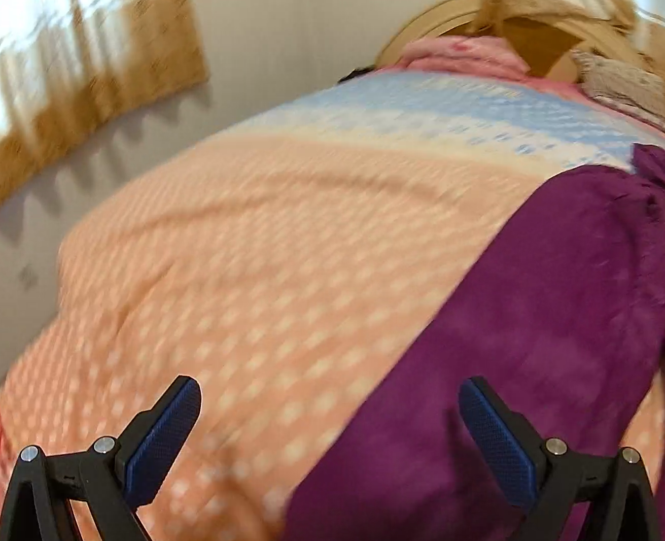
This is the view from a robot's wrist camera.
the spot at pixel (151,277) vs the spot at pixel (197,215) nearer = The spot at pixel (151,277)
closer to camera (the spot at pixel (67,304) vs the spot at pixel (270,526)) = The spot at pixel (270,526)
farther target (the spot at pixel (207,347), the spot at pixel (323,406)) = The spot at pixel (207,347)
